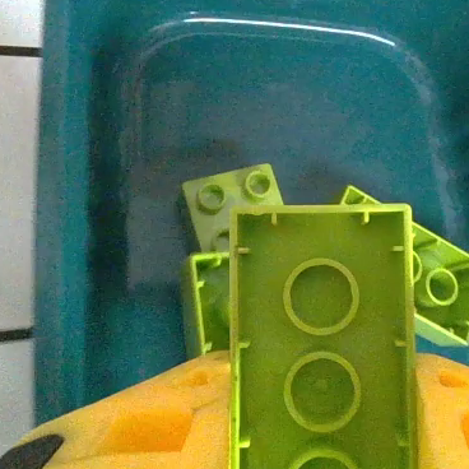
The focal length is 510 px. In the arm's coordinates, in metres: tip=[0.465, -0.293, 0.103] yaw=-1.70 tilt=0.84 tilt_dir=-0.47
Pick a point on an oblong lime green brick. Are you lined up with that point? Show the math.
Oblong lime green brick: pixel (324, 334)
Going straight down, the gripper lands at: (313, 381)
Gap right in the picture: about -0.002 m
Gap up in the picture: about 0.008 m
Picture right, in the arm's axes = (cos(yaw), sin(yaw)) = (cos(-1.70), sin(-1.70)) = (-0.129, -0.992)
Picture up, in the arm's axes = (-sin(yaw), cos(yaw)) = (0.992, -0.129)
Move = gap right * picture right + gap up * picture up = -0.002 * (-0.129, -0.992) + 0.008 * (0.992, -0.129) = (0.008, 0.001) m
New position = tip + move = (0.465, -0.293) + (0.008, 0.001) = (0.473, -0.292) m
Distance to move = sqrt(0.008^2 + 0.001^2) = 0.008 m
Lined up (within 0.02 m)? 0.008 < 0.02, so yes
